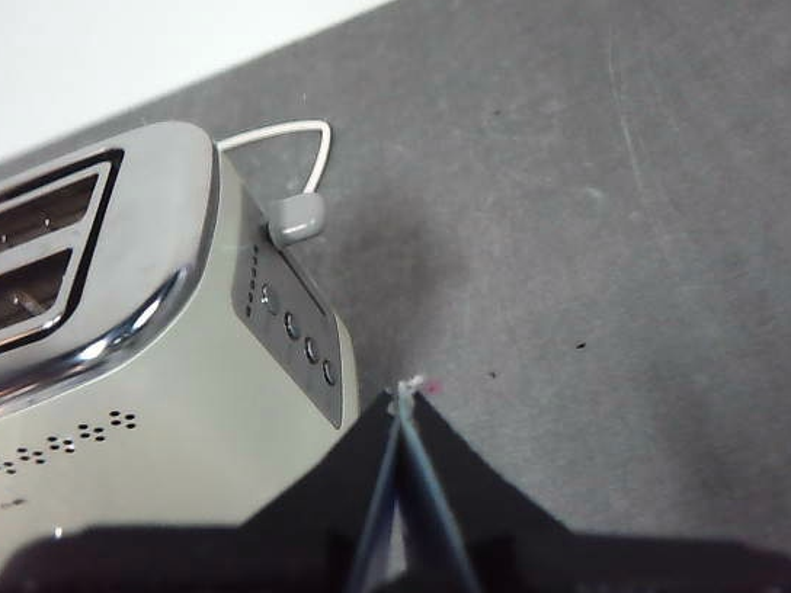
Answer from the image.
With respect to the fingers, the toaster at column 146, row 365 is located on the left.
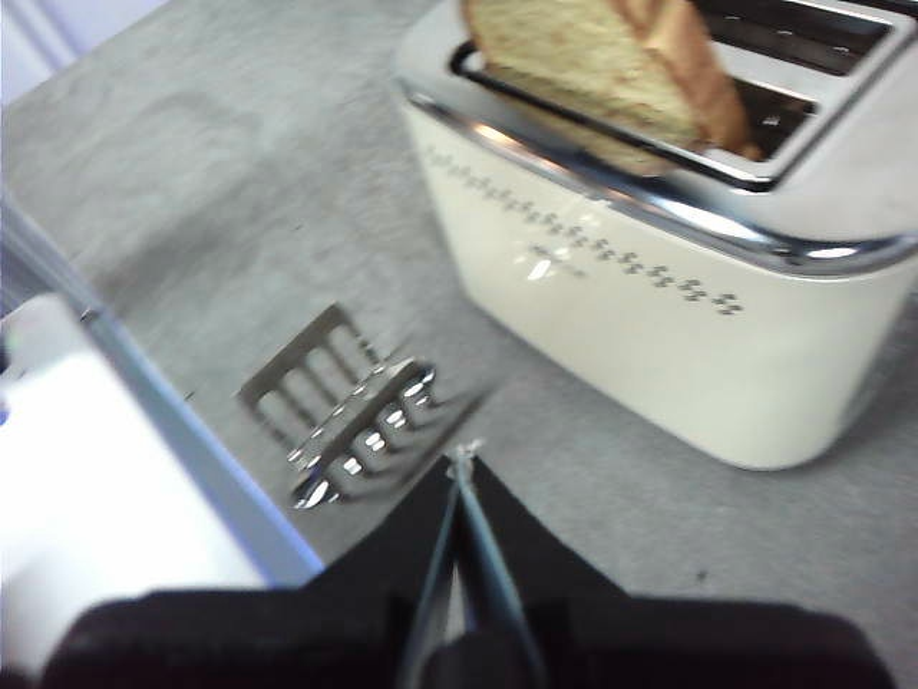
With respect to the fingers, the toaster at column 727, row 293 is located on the right.
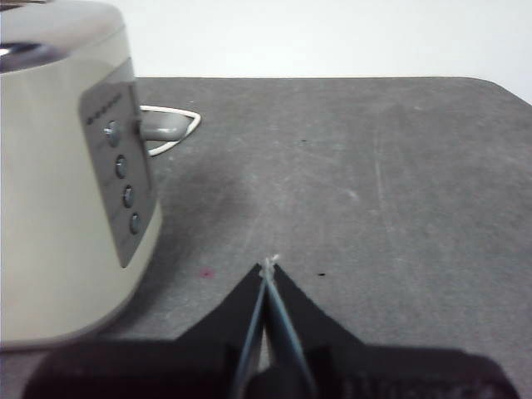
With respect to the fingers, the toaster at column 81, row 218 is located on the left.
